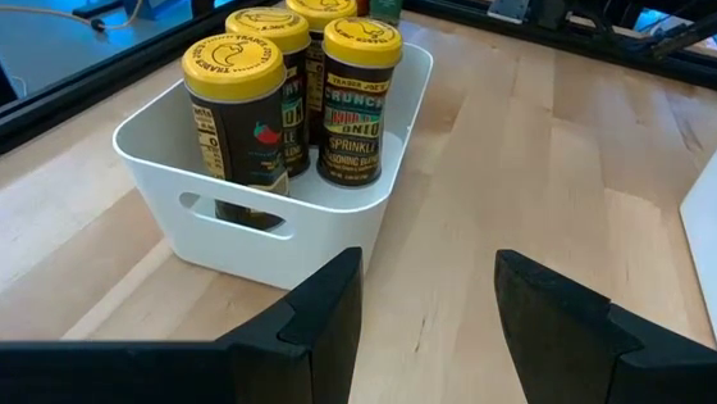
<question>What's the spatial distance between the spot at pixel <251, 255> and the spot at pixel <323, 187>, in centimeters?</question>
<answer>I'd say 9.4 centimeters.</answer>
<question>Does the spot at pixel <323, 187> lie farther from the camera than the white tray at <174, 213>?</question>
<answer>Yep.</answer>
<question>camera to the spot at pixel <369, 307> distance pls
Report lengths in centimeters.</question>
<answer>24.3 centimeters or so.</answer>
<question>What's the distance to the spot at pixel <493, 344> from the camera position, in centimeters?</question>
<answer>About 23.2 centimeters.</answer>
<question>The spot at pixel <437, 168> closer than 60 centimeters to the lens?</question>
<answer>Yep.</answer>
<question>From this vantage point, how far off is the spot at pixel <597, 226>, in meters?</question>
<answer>I'd say 0.309 meters.</answer>
